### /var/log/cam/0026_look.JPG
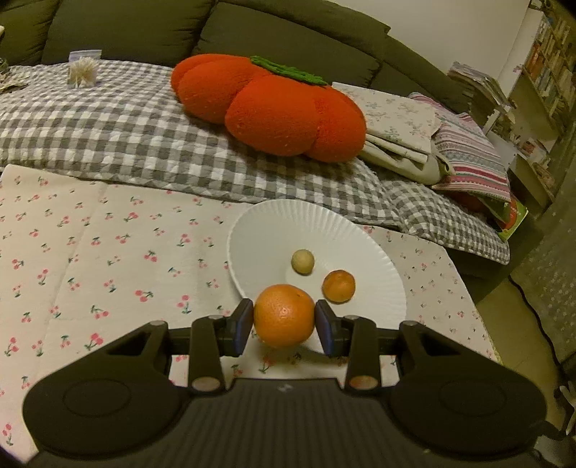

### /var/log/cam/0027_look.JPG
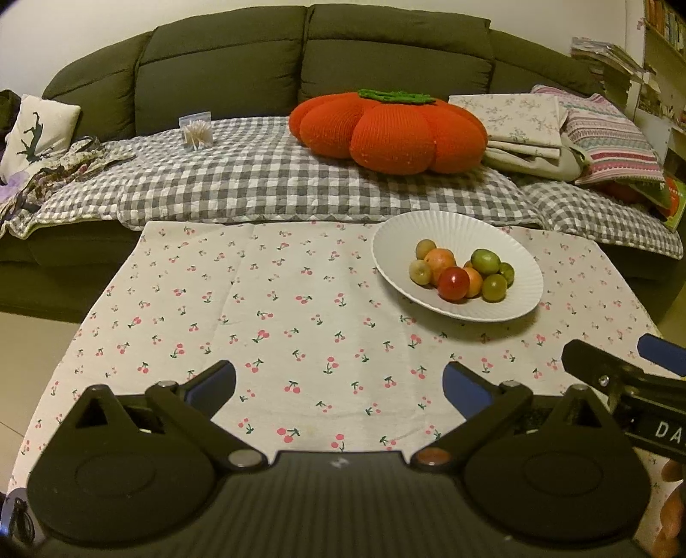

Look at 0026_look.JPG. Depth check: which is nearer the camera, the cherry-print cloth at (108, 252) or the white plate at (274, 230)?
cherry-print cloth

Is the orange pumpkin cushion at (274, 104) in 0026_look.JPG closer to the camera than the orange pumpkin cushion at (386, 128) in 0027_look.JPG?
Yes.

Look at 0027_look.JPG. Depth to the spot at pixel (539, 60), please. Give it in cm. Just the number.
71.9

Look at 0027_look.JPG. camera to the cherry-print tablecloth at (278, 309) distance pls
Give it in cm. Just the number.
33.7

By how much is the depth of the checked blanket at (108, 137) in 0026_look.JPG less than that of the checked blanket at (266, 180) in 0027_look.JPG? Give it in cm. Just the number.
18.0

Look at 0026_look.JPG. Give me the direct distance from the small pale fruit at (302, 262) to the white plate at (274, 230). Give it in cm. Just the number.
5.0

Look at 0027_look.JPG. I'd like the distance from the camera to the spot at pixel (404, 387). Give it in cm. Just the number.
26.7

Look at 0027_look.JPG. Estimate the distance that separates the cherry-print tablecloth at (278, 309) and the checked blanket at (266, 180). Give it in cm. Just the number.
23.0

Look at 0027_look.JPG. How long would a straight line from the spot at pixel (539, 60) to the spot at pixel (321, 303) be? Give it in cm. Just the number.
113.4

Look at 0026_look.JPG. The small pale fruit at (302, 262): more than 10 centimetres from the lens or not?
Yes.

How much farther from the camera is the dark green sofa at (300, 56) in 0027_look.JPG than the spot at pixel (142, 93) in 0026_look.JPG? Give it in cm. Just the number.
41.2

